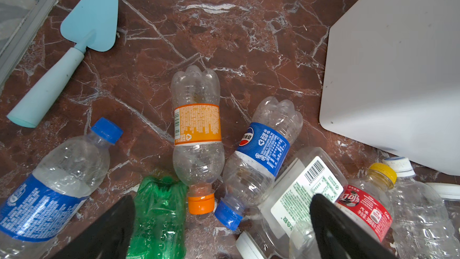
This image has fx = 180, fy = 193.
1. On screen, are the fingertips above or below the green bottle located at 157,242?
above
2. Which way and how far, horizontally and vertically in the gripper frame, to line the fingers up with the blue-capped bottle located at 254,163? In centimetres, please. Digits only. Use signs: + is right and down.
[4, 6]
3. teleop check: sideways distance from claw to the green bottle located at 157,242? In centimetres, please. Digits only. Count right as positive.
-6
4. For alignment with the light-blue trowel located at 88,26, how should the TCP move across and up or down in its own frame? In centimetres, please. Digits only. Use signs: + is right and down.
[-19, -7]
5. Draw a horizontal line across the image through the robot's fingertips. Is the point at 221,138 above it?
yes
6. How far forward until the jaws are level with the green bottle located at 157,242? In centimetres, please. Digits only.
4
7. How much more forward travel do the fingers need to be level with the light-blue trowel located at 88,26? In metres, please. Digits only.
0.21
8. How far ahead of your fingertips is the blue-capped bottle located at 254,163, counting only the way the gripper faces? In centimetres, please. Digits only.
9
